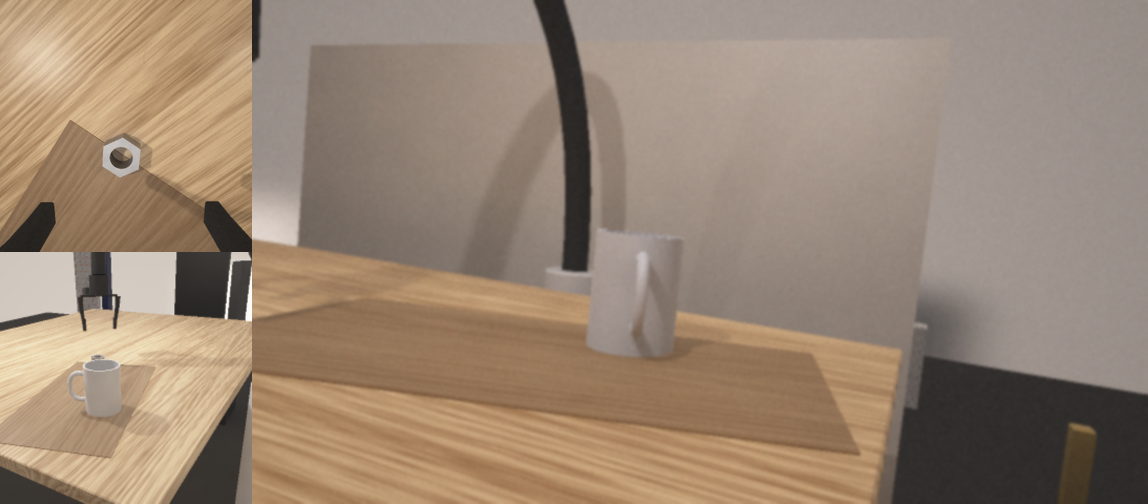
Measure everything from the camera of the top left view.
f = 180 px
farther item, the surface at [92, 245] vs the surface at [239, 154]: surface at [92, 245]
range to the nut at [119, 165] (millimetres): 198
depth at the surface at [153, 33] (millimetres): 181
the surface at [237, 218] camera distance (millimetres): 220
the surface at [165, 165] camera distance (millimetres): 210
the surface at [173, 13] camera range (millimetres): 176
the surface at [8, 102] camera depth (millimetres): 204
